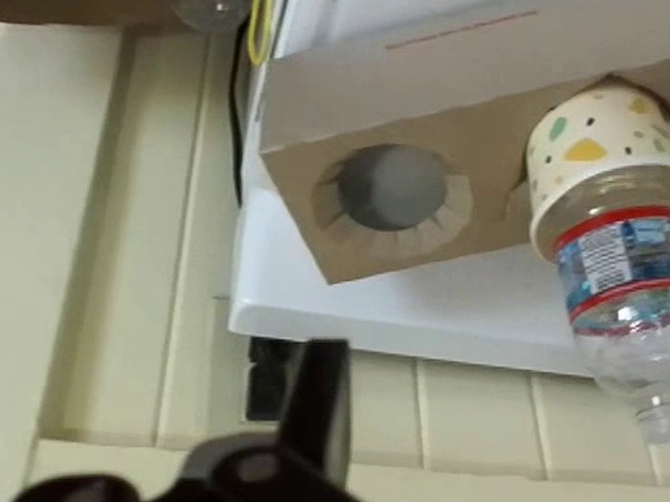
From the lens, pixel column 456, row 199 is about 49.9 cm away.
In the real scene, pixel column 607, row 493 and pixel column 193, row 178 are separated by 37.3 cm, point to point.
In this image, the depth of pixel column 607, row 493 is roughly 60.2 cm.
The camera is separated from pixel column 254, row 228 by 60.6 cm.
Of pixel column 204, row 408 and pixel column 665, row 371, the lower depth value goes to pixel column 665, row 371.
